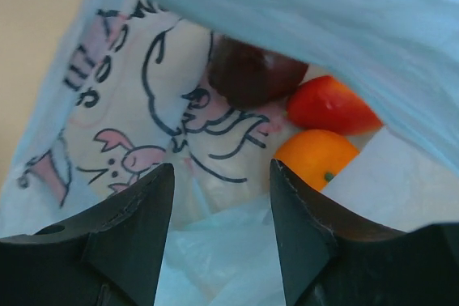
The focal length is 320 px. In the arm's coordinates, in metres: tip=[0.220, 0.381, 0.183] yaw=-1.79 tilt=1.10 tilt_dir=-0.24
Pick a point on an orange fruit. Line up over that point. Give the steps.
Orange fruit: at (316, 159)
Spot straight below the gripper: (223, 185)
Offset right in the picture ≈ 0.069 m
Offset up in the picture ≈ 0.014 m
Picture right, in the arm's axes = (cos(yaw), sin(yaw)) = (cos(-1.79), sin(-1.79)) = (-0.217, -0.976)
Picture up, in the arm's axes = (-sin(yaw), cos(yaw)) = (0.976, -0.217)
Move = offset right · picture right + offset up · picture up = 0.069 · (-0.217, -0.976) + 0.014 · (0.976, -0.217) = (-0.001, -0.070) m
New position = tip + move = (0.220, 0.381) + (-0.001, -0.070) = (0.219, 0.311) m
Length of the move = √((-0.001)² + (-0.070)²) = 0.070 m
Lined up before the move (within 0.02 m)? 0.070 ≥ 0.02, so no
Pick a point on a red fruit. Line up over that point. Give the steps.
Red fruit: at (332, 108)
Spot straight below the gripper: (223, 185)
Offset right in the picture ≈ 0.082 m
Offset up in the picture ≈ 0.051 m
Picture right, in the arm's axes = (cos(yaw), sin(yaw)) = (cos(-1.79), sin(-1.79)) = (-0.217, -0.976)
Picture up, in the arm's axes = (-sin(yaw), cos(yaw)) = (0.976, -0.217)
Move = offset right · picture right + offset up · picture up = 0.082 · (-0.217, -0.976) + 0.051 · (0.976, -0.217) = (0.032, -0.091) m
New position = tip + move = (0.220, 0.381) + (0.032, -0.091) = (0.252, 0.290) m
Length of the move = √(0.032² + (-0.091)²) = 0.096 m
Lined up before the move (within 0.02 m)? 0.096 ≥ 0.02, so no
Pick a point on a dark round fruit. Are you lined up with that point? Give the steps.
Dark round fruit: at (251, 71)
Spot straight below the gripper: (223, 185)
Offset right in the picture ≈ 0.022 m
Offset up in the picture ≈ 0.080 m
Picture right, in the arm's axes = (cos(yaw), sin(yaw)) = (cos(-1.79), sin(-1.79)) = (-0.217, -0.976)
Picture up, in the arm's axes = (-sin(yaw), cos(yaw)) = (0.976, -0.217)
Move = offset right · picture right + offset up · picture up = 0.022 · (-0.217, -0.976) + 0.080 · (0.976, -0.217) = (0.073, -0.039) m
New position = tip + move = (0.220, 0.381) + (0.073, -0.039) = (0.293, 0.342) m
Length of the move = √(0.073² + (-0.039)²) = 0.083 m
Lined up (within 0.02 m)? 0.083 ≥ 0.02, so no
